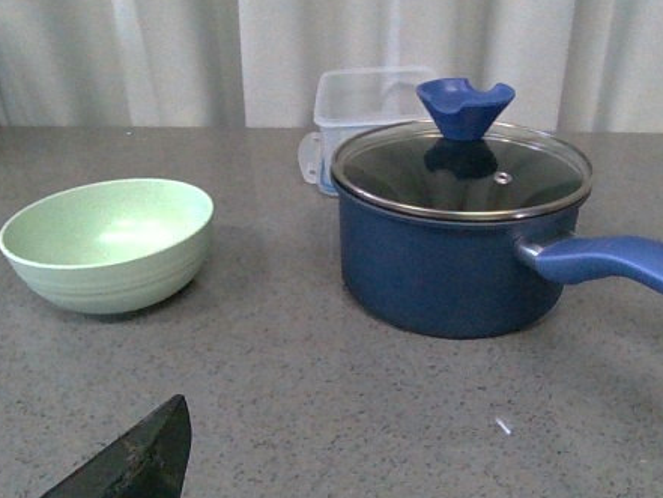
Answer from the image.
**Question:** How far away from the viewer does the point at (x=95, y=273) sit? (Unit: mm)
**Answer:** 361 mm.

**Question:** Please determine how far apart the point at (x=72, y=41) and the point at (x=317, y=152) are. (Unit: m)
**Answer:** 0.356 m.

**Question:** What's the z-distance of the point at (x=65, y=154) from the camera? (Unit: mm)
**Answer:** 703 mm.

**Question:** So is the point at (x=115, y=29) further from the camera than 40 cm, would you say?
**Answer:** Yes.

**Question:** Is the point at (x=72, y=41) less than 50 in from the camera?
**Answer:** Yes.

